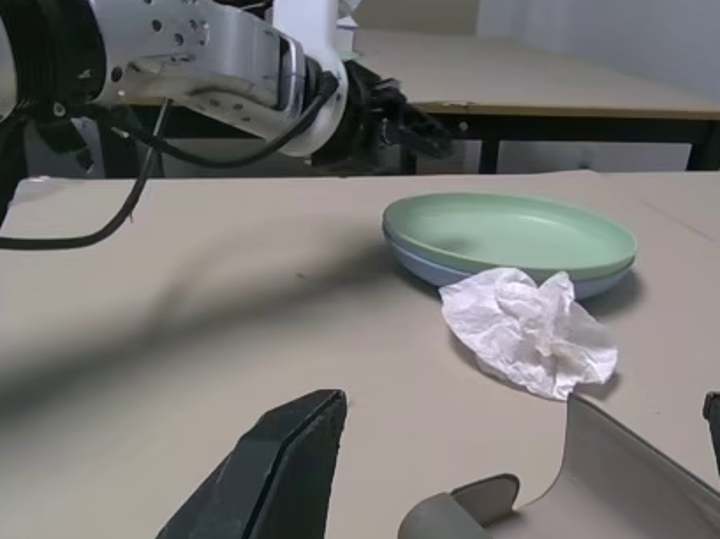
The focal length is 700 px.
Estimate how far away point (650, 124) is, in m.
1.348
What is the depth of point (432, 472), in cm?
31.5
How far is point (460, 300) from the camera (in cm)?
39.7
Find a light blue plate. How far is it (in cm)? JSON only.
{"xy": [418, 265], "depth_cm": 45.9}
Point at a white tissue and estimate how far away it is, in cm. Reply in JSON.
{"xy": [527, 332], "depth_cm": 37.8}
